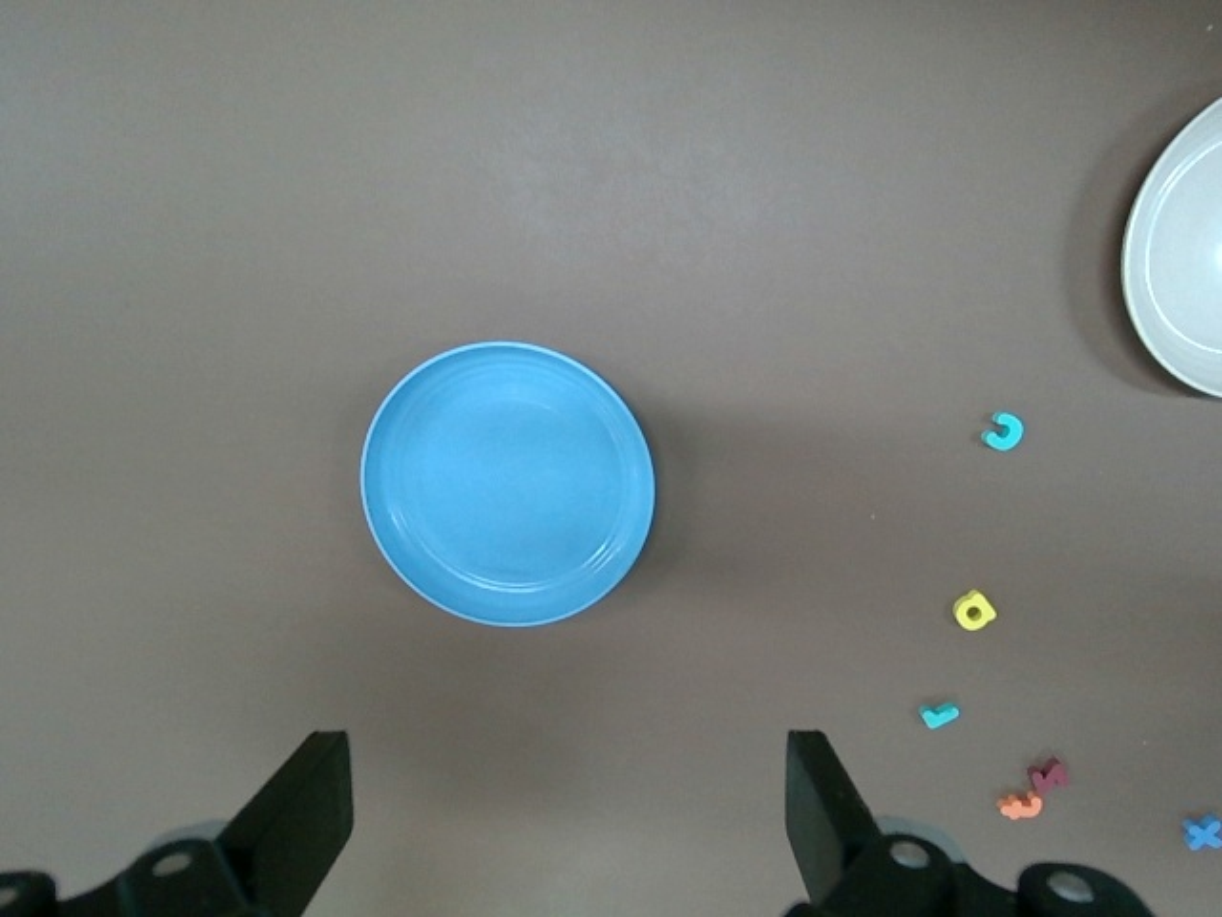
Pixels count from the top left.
camera-to-blue plate located at [506, 469] distance	51.4 centimetres.
the blue plate located at [506, 469] width	19.8 centimetres.
